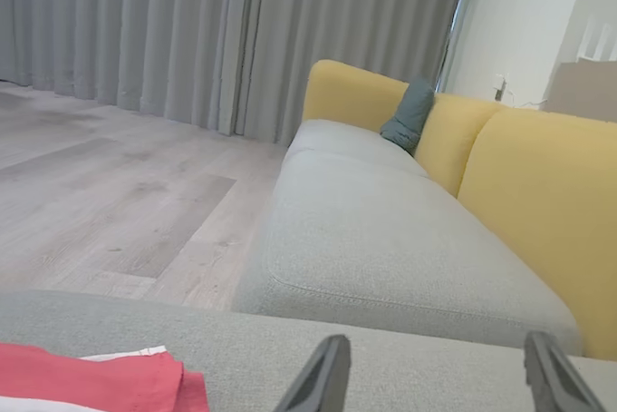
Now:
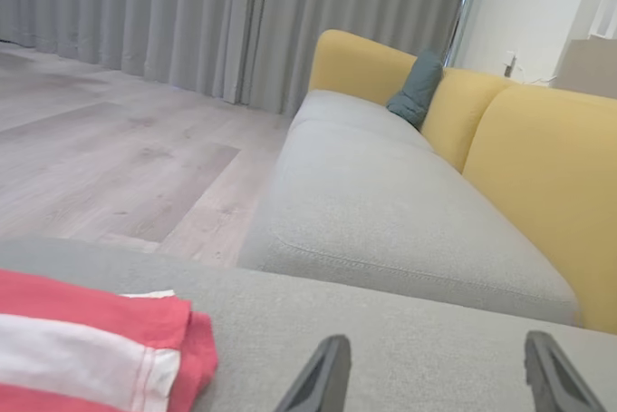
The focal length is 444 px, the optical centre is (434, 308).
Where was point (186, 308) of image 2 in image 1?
[177, 370]
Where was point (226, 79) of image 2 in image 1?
[220, 111]
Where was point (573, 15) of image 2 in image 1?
[560, 39]
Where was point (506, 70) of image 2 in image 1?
[497, 94]
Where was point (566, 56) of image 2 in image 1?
[555, 79]
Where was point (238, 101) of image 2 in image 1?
[233, 132]
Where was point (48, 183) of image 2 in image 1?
[43, 222]
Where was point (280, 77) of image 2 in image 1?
[274, 107]
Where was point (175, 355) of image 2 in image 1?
out of view
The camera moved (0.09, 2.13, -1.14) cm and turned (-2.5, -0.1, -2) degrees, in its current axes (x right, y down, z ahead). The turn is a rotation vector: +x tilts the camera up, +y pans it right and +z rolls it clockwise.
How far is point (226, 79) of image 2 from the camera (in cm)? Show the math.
Match in image 1: (220, 111)
Lens distortion: small
With the camera's turn undone = (220, 111) rotated by (2.5, 0.1, 2) degrees = (224, 80)
Disparity in x = 224 - 226 = -2 px, too small to triangulate
Depth by eye: about 322.2 cm
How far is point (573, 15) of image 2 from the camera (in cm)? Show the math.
Match in image 1: (560, 39)
Lens distortion: small
With the camera's turn undone = (560, 39) rotated by (2.5, 0.1, 2) degrees = (574, 16)
Disparity in x = 574 - 573 = 1 px, too small to triangulate
Depth by eye: about 174.3 cm
